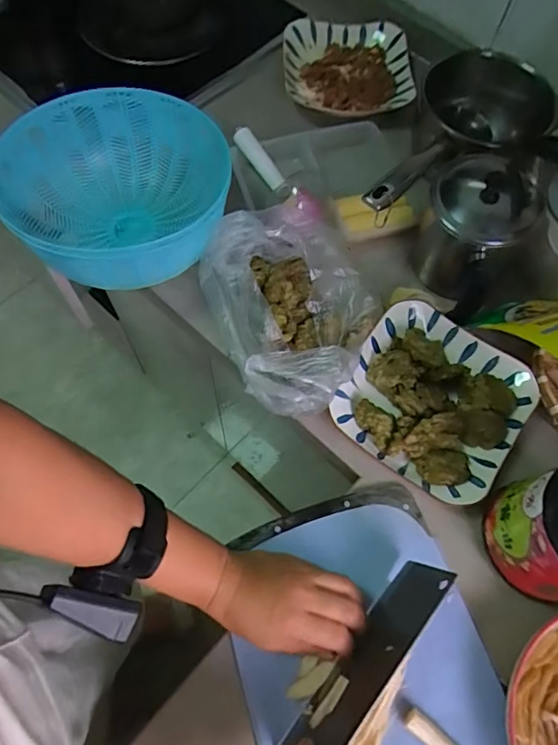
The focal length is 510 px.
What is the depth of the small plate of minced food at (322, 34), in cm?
75.4
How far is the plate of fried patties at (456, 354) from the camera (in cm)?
53.3
